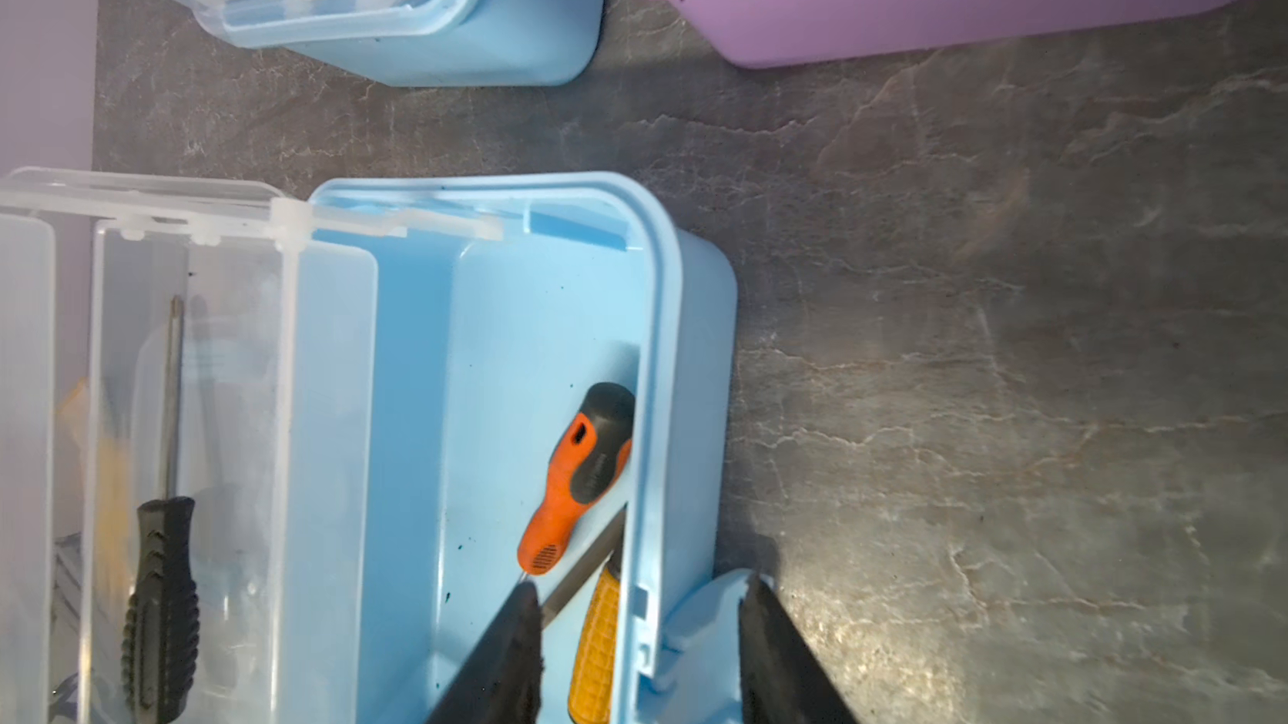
Work out how long the orange-handled screwdriver at 593,450 is. [metres]
=> 0.079 m
will need to grip the orange-handled screwdriver at 593,450, how wide is it
[metres]
=> 0.021 m
Between the orange-handled screwdriver at 593,450 and the handle at 593,675, what's the distance? [metres]
=> 0.080 m
